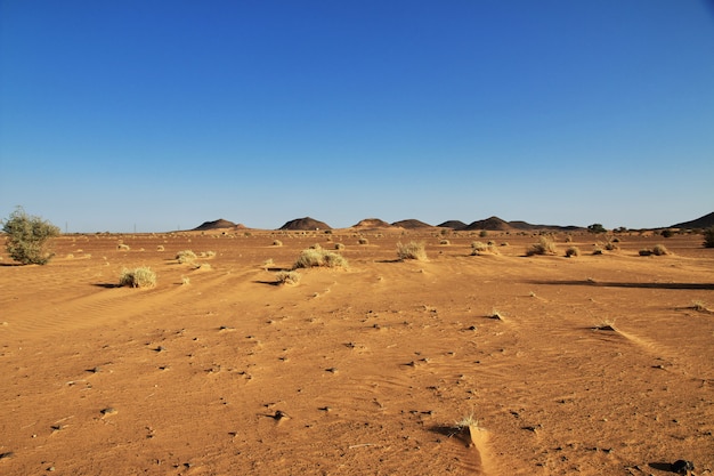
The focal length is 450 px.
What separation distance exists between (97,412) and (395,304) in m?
6.61

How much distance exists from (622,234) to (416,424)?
215ft

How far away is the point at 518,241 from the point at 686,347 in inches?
1543

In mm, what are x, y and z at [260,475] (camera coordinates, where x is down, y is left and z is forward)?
(1705, 693, 3246)

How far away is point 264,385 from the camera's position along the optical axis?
5117 mm

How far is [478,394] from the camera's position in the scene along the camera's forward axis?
15.5 ft

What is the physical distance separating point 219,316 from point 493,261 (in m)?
13.8

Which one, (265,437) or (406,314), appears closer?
(265,437)

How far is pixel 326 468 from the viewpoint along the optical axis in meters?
3.32

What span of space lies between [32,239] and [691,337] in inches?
863

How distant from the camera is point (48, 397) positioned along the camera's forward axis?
4738 millimetres

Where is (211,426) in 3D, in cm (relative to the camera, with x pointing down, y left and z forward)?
(169, 131, 407)

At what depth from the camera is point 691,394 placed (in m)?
4.64

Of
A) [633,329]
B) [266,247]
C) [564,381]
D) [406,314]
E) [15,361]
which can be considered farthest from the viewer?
[266,247]

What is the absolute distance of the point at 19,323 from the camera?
27.4ft

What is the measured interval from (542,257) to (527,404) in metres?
19.6

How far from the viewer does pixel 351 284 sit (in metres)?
12.9

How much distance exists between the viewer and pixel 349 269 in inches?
635

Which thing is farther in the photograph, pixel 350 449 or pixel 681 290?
pixel 681 290

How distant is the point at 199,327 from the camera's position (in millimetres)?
8023

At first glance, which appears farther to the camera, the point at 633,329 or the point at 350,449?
the point at 633,329

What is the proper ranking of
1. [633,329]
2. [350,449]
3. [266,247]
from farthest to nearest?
[266,247]
[633,329]
[350,449]

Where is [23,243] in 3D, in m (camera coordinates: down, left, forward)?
(0.23, 13.49, 18.27)
